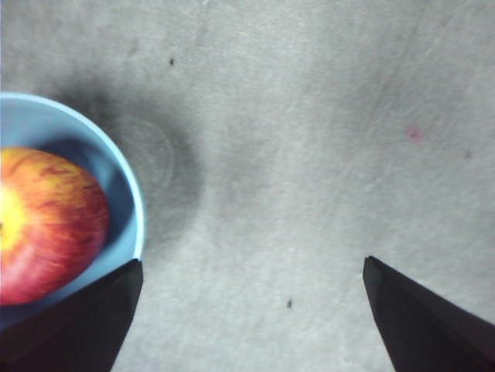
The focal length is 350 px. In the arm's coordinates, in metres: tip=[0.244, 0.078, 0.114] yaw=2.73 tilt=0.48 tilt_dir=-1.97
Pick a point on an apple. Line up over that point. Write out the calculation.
Apple: pixel (54, 209)
Where the gripper would land: (254, 249)
Offset right in the picture ~ -0.085 m
Offset up in the picture ~ 0.021 m
Picture right, in the arm's axes = (cos(yaw), sin(yaw)) = (cos(2.73), sin(2.73)) = (-0.916, 0.400)
Picture up, in the arm's axes = (-sin(yaw), cos(yaw)) = (-0.400, -0.916)
Move = offset right * picture right + offset up * picture up = -0.085 * (-0.916, 0.400) + 0.021 * (-0.400, -0.916) = (0.069, -0.053) m
Target = tip + move = (0.244, 0.078) + (0.069, -0.053) = (0.313, 0.025) m
Length of the move = sqrt(0.069**2 + (-0.053)**2) = 0.087 m
Lined up before the move (within 0.02 m)? 0.087 >= 0.02, so no
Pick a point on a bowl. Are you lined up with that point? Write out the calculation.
Bowl: pixel (35, 122)
Where the gripper would land: (254, 249)
Offset right in the picture ~ -0.110 m
Offset up in the picture ~ 0.064 m
Picture right, in the arm's axes = (cos(yaw), sin(yaw)) = (cos(2.73), sin(2.73)) = (-0.916, 0.400)
Picture up, in the arm's axes = (-sin(yaw), cos(yaw)) = (-0.400, -0.916)
Move = offset right * picture right + offset up * picture up = -0.110 * (-0.916, 0.400) + 0.064 * (-0.400, -0.916) = (0.075, -0.103) m
Target = tip + move = (0.244, 0.078) + (0.075, -0.103) = (0.319, -0.025) m
Length of the move = sqrt(0.075**2 + (-0.103)**2) = 0.127 m
Lined up (within 0.02 m)? 0.127 >= 0.02, so no
